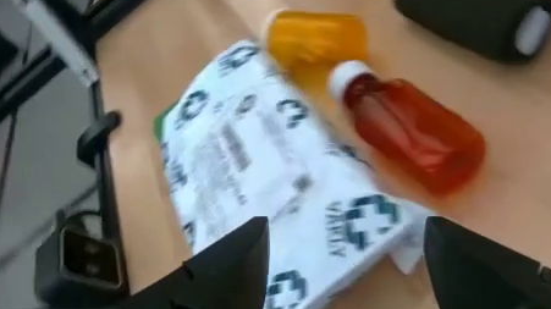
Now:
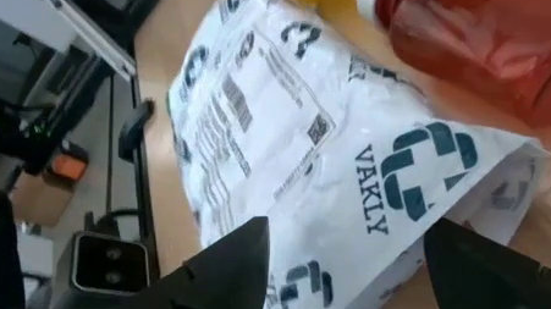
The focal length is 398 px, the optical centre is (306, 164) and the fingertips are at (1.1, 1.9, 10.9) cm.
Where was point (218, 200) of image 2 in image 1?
[215, 219]
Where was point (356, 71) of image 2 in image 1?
[331, 148]
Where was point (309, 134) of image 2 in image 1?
[294, 185]
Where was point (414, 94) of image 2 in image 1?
[367, 171]
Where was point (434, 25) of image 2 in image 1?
[383, 119]
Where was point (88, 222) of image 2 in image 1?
[61, 218]
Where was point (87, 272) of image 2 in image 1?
[71, 262]
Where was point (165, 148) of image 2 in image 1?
[135, 161]
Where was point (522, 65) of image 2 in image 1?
[432, 158]
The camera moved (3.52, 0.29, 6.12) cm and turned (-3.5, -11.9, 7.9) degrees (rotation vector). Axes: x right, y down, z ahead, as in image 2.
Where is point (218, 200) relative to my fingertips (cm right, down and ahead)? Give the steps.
Same point in image 1: (215, 219)
Lens distortion: small
Corrected for the turn = (215, 219) rotated by (3.5, 11.9, -7.9) degrees = (306, 199)
Shift in x = 306 - 218 = 88 px
Pixels from centre = 306 - 306 = 0 px
Depth = (focal length * move right - pixels from centre * move ahead) / shift = (398 * 3.52 - 0 * 6.12) / 88 = (1400.96 - 0) / 88 = 1400.96 / 88 = 15.9 cm
Right of the camera = (x - centre x) * depth / focal length = (218 - 306) * 15.9 / 398 = -3.5 cm
Down from the camera = (y - centre y) * depth / focal length = (200 - 164) * 15.9 / 398 = 1.4 cm
Offset = (right, down, depth) - fingertips = (-3.5, 1.4, 15.9) - (1.1, 1.9, 10.9) = (-4.6, -0.5, 5.0) cm
Between the fingers? no
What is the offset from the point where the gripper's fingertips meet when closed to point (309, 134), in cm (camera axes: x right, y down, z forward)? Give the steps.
Same point in image 1: (294, 185)
Lens distortion: small
Corrected for the turn = (294, 185) rotated by (3.5, 11.9, -7.9) degrees = (379, 157)
Shift in x = 379 - 309 = 70 px
Pixels from centre = 379 - 306 = 73 px
Depth = (focal length * move right - pixels from centre * move ahead) / shift = (398 * 3.52 - 73 * 6.12) / 70 = (1400.96 - 446.76) / 70 = 954.2 / 70 = 13.6 cm
Right of the camera = (x - centre x) * depth / focal length = (309 - 306) * 13.6 / 398 = 0.1 cm
Down from the camera = (y - centre y) * depth / focal length = (134 - 164) * 13.6 / 398 = -1.0 cm
Offset = (right, down, depth) - fingertips = (0.1, -1.0, 13.6) - (1.1, 1.9, 10.9) = (-1.0, -2.9, 2.7) cm
Between the fingers? no
